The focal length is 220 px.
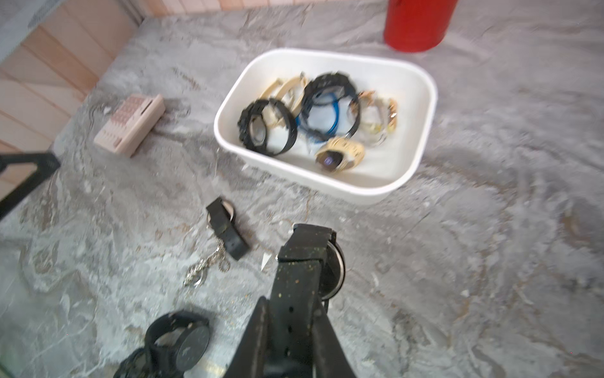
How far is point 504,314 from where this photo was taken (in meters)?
0.21

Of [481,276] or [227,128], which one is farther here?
[227,128]

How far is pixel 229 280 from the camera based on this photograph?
0.27 m

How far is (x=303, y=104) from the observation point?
0.28m

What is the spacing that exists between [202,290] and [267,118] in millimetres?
236

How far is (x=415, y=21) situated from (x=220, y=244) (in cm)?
40.0

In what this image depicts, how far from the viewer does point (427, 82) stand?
0.24 metres

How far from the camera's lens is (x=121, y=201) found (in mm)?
348

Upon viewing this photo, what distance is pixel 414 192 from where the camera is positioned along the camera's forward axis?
0.26 m

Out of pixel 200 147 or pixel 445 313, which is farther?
pixel 200 147

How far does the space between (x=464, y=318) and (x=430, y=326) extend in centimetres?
3.1

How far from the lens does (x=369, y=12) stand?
400 mm

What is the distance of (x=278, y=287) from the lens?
0.253 feet

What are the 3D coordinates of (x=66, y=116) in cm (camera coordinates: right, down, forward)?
(-57.7, -16.6, 49.0)

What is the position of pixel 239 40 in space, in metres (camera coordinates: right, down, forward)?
(-0.135, -0.297, 0.451)

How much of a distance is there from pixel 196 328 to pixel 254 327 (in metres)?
0.20

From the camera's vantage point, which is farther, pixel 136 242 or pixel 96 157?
pixel 96 157

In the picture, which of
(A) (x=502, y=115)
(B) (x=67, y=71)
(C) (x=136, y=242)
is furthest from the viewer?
(B) (x=67, y=71)

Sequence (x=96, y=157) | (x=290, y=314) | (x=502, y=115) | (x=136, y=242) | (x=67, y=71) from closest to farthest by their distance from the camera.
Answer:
(x=290, y=314)
(x=502, y=115)
(x=136, y=242)
(x=96, y=157)
(x=67, y=71)

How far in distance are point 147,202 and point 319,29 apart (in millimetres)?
426

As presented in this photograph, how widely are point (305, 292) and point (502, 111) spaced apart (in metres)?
0.34

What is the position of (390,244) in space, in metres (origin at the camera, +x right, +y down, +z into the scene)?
(0.098, 0.057, 0.248)

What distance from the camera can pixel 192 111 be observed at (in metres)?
0.40
